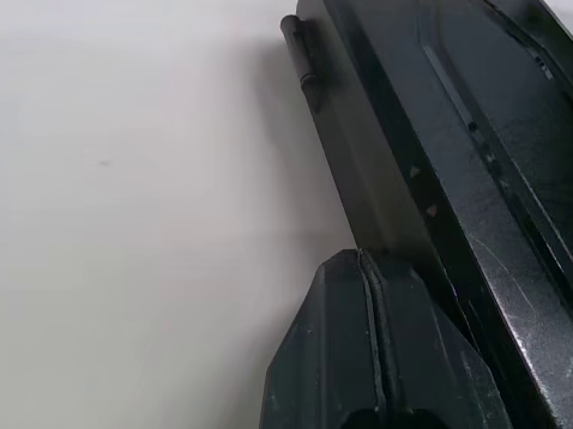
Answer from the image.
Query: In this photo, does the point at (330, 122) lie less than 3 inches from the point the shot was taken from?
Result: No
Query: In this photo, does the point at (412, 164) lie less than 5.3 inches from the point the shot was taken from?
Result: Yes
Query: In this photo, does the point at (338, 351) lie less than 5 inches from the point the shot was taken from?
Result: Yes
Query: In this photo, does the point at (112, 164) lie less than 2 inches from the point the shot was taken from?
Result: No
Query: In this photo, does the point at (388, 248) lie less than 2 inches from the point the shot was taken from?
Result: No
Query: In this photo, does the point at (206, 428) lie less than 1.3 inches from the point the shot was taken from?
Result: No
